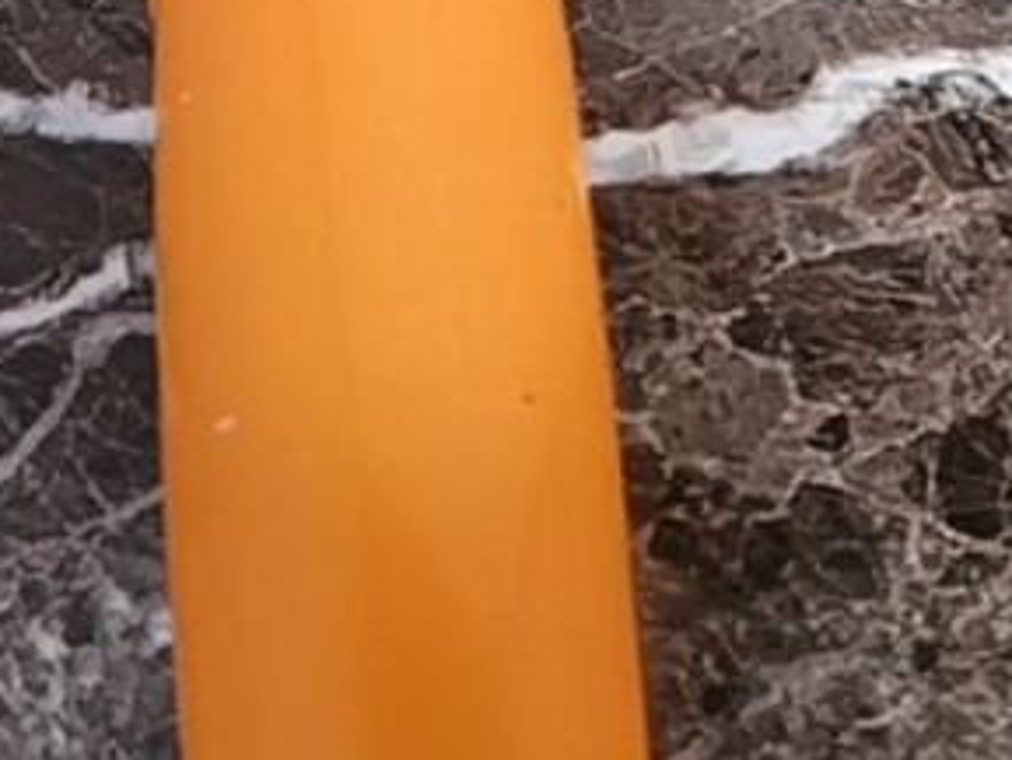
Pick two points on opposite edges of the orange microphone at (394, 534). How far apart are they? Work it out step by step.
Real span: about 3.2 cm
Edges: (170, 548), (628, 520)
Apparent span = sqrt((628 - 170)^2 + (548 - 520)^2) = 459 px
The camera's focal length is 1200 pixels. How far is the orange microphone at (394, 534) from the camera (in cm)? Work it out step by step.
Distance from the camera = focal length * real span / apparent span = 1200 * 3.2 / 459 = 8.4 cm
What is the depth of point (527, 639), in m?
0.076
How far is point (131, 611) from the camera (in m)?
0.135
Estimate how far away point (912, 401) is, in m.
0.125
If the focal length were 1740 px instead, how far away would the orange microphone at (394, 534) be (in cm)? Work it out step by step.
Distance from the camera = focal length * real span / apparent span = 1740 * 3.2 / 459 = 12.1 cm
